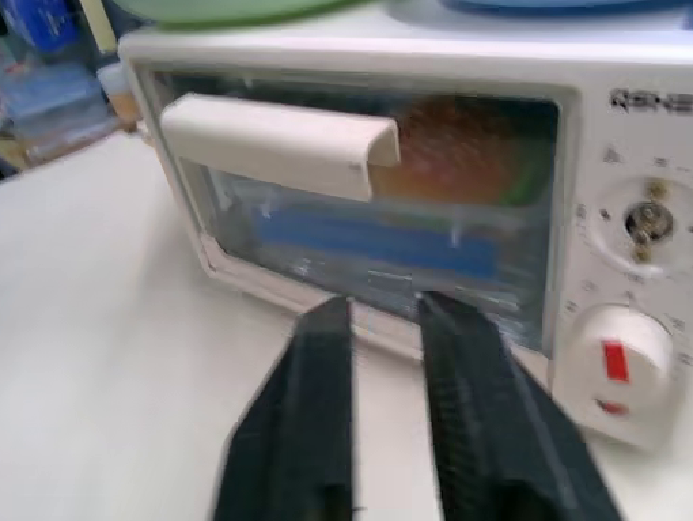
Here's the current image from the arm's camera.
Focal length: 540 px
> What's the depth to the spot at (x=663, y=132)? No need to be exact. Write numbers in words.
Six inches.
> Depth estimate for the spot at (x=337, y=121), please. No need to be exact. Write numbers in words.
Eight inches.
> What's the straight distance from the spot at (x=663, y=132) over to the spot at (x=337, y=121)? No need to be exact. Write numbers in words.
Five inches.
> Tell me the distance from the camera to the spot at (x=178, y=146). No need to be exact. Write numbers in words.
Ten inches.
> How much distance lies between the spot at (x=152, y=306) and the spot at (x=143, y=325), point to point? No need to be exact. Write numbers in words.
One inch.
> How far is the spot at (x=143, y=325) from me, looking through this camera? No need to be exact. Write numbers in words.
Sixteen inches.
> what is distance of the spot at (x=252, y=129) to the camera
No need to be exact. Write numbers in words.
Nine inches.
